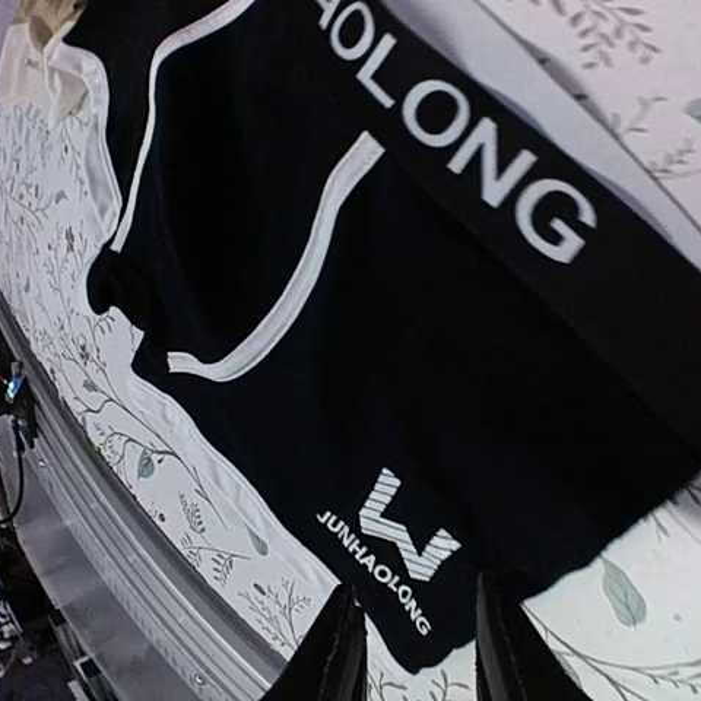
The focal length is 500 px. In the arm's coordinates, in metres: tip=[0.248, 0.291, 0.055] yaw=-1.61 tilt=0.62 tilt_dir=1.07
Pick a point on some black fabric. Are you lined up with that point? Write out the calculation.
Black fabric: pixel (538, 397)
Going straight down, the gripper lands at: (507, 509)
Offset right in the picture ~ 0.008 m
Offset up in the picture ~ 0.033 m
Picture right, in the arm's axes = (cos(yaw), sin(yaw)) = (cos(-1.61), sin(-1.61)) = (-0.039, -0.999)
Picture up, in the arm's axes = (-sin(yaw), cos(yaw)) = (0.999, -0.039)
Move = offset right * picture right + offset up * picture up = 0.008 * (-0.039, -0.999) + 0.033 * (0.999, -0.039) = (0.033, -0.009) m
New position = tip + move = (0.248, 0.291) + (0.033, -0.009) = (0.281, 0.282) m
Distance to move = sqrt(0.033**2 + (-0.009)**2) = 0.034 m
Lined up (within 0.02 m)? 0.034 >= 0.02, so no
